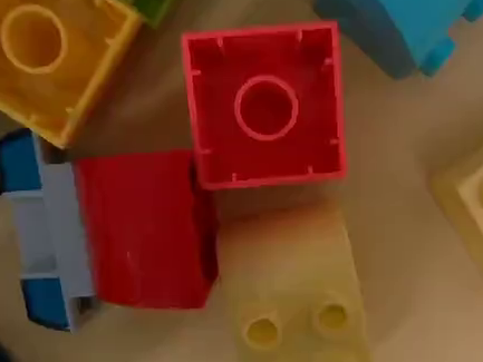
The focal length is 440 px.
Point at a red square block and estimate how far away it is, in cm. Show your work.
Pixel: (266, 107)
Edges: (259, 28), (273, 182)
Span in the image = √((273 - 259)² + (182 - 28)²) = 155 px
True span ≈ 3.2 cm
Depth = focal length × true span / span in the image = 440 × 3.2 / 155 = 9.1 cm
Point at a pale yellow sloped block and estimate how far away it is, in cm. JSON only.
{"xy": [296, 310], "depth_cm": 10.1}
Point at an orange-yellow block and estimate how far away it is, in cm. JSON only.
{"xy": [35, 41], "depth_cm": 9.2}
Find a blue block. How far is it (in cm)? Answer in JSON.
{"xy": [402, 12], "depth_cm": 8.7}
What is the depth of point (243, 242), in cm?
10.4
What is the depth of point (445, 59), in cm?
10.2
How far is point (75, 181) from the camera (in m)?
0.098
